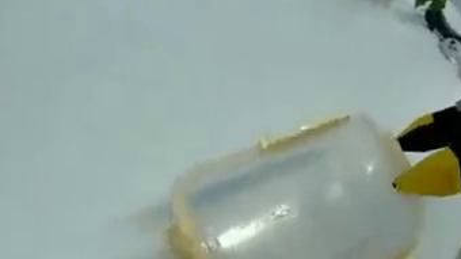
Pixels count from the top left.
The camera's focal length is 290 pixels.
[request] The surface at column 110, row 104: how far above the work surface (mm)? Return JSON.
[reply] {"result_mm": 0}
